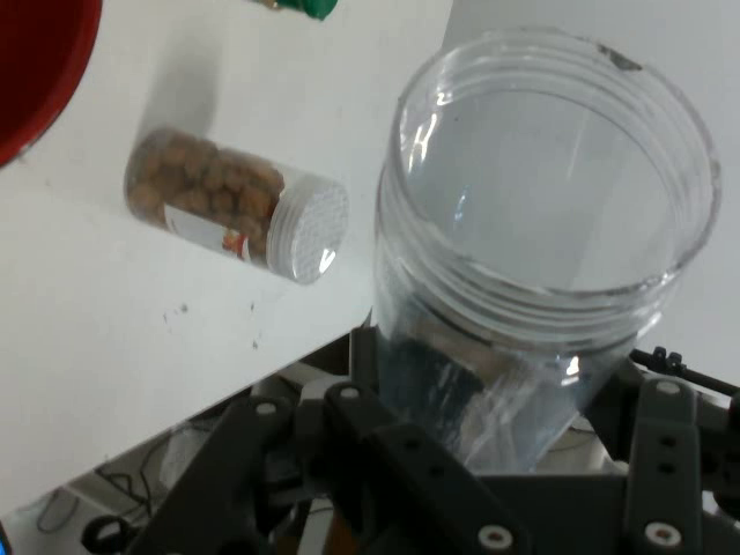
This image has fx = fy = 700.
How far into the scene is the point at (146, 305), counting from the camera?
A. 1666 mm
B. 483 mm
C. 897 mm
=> B. 483 mm
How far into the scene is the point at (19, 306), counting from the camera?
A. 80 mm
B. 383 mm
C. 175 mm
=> B. 383 mm
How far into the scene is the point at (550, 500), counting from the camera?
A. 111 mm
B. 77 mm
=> A. 111 mm
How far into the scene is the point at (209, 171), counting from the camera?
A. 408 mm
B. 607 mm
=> A. 408 mm
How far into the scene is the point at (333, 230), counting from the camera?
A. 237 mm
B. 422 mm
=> B. 422 mm
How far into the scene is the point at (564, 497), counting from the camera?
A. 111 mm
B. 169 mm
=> A. 111 mm
